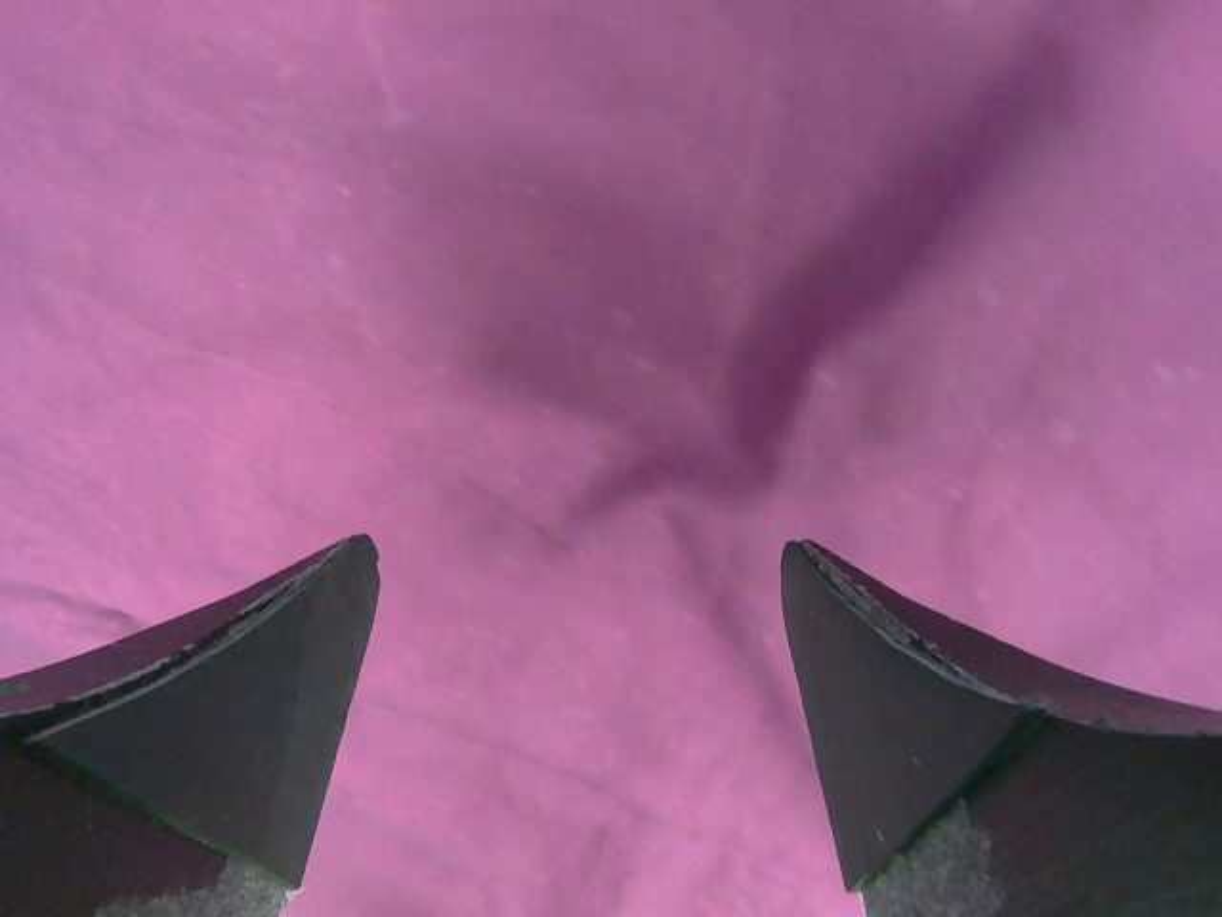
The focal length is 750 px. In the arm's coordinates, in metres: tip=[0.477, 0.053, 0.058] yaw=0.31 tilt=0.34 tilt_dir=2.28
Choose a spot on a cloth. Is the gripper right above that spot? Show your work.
Cloth: at (587, 304)
Where the gripper would land: (610, 453)
Offset right in the picture ≈ -0.005 m
Offset up in the picture ≈ 0.038 m
Picture right, in the arm's axes = (cos(yaw), sin(yaw)) = (cos(0.31), sin(0.31)) = (0.952, 0.305)
Picture up, in the arm's axes = (-sin(yaw), cos(yaw)) = (-0.305, 0.952)
Move = offset right · picture right + offset up · picture up = -0.005 · (0.952, 0.305) + 0.038 · (-0.305, 0.952) = (-0.016, 0.035) m
Target = tip + move = (0.477, 0.053) + (-0.016, 0.035) = (0.461, 0.088) m
Length of the move = √((-0.016)² + 0.035²) = 0.038 m
Lined up (within 0.02 m)? 0.038 ≥ 0.02, so no
